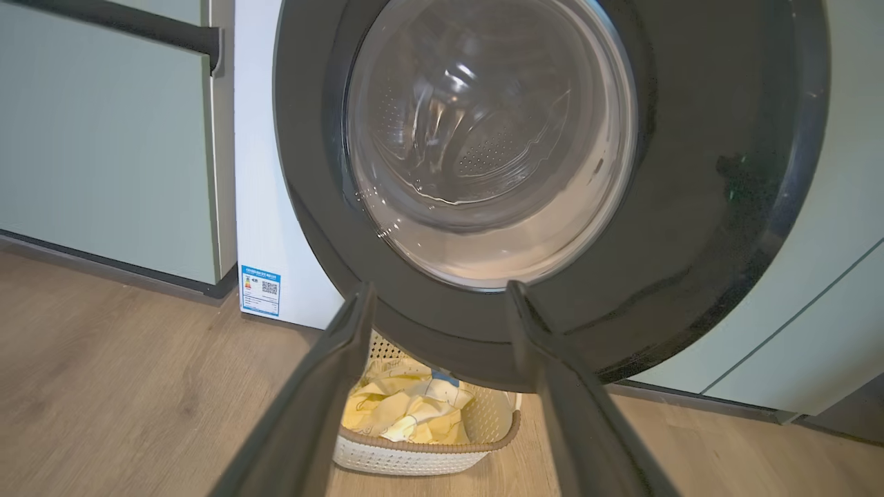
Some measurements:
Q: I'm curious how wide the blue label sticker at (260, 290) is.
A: ~7.3 centimeters
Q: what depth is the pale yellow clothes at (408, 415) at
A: ~43.3 centimeters
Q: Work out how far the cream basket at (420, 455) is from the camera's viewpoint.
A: ~44.0 centimeters
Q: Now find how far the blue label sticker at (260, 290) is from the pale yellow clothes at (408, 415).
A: ~35.6 centimeters
